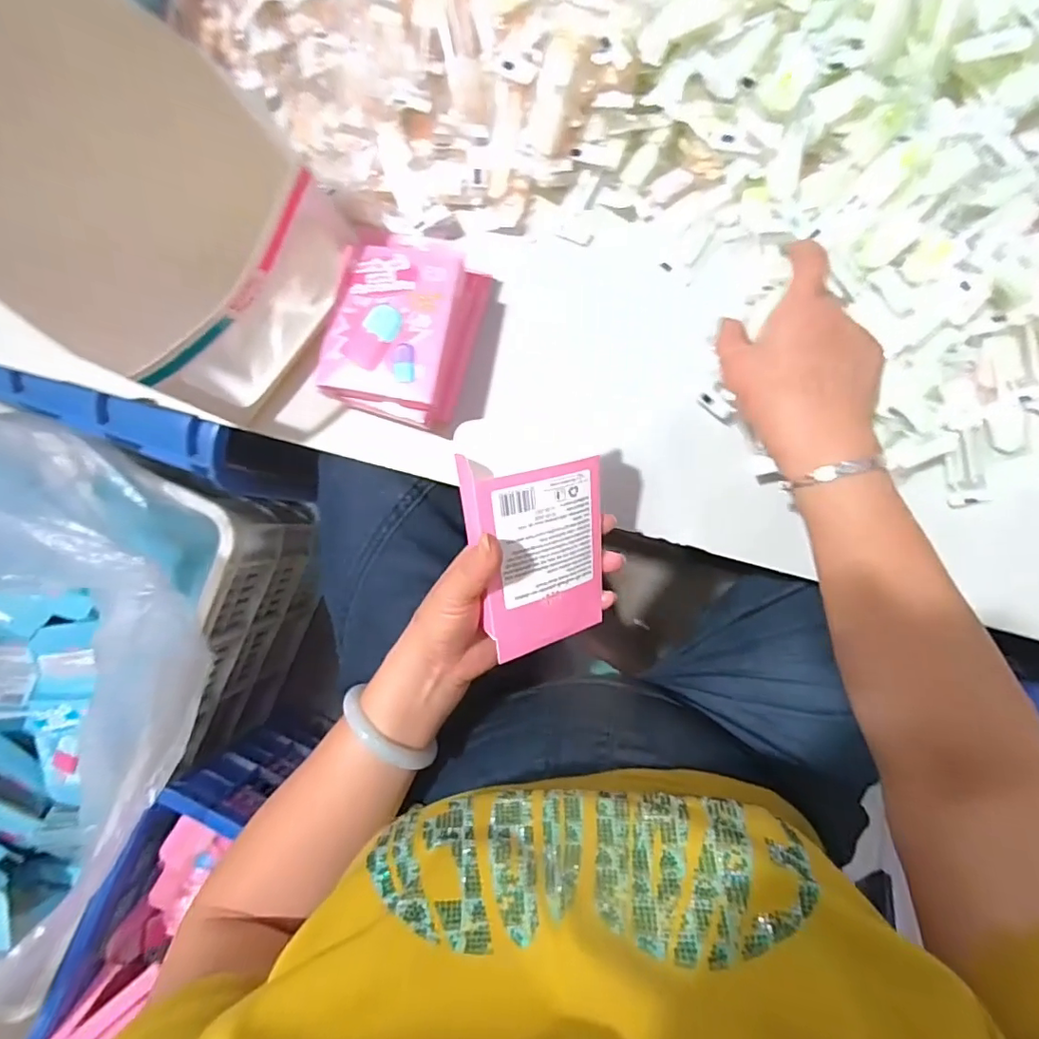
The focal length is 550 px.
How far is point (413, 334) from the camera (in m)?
0.37
